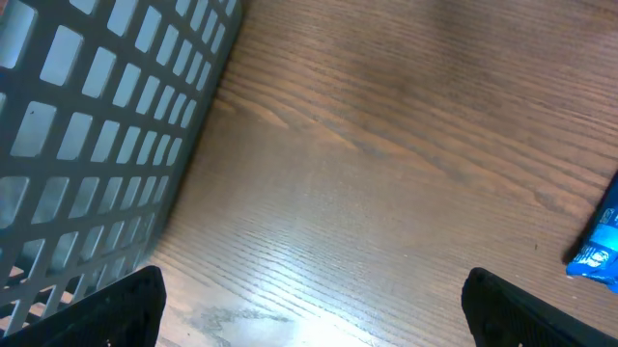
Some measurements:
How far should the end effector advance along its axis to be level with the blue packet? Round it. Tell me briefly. 13 cm or so.
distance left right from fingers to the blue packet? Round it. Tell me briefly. Looks like 24 cm to the right.
